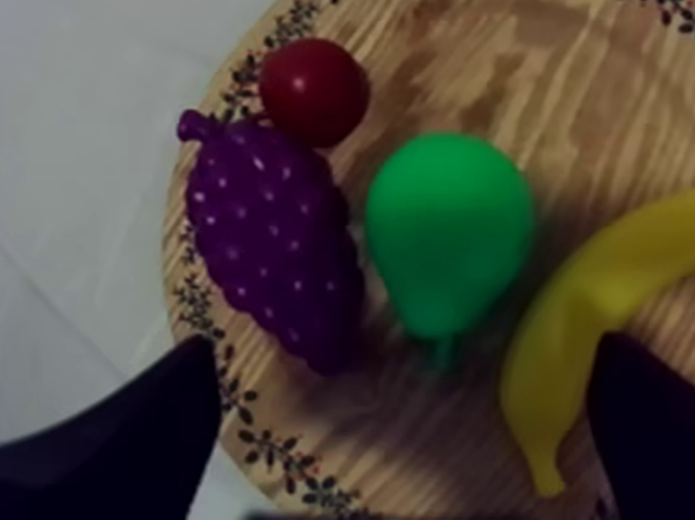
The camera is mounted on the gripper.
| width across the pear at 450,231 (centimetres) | 6.8 |
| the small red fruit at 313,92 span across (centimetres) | 5.2 |
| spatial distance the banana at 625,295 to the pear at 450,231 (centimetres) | 7.3 |
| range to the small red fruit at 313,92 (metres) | 0.272 |
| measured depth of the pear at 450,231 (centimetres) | 23.4 |
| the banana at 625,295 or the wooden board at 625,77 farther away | wooden board |
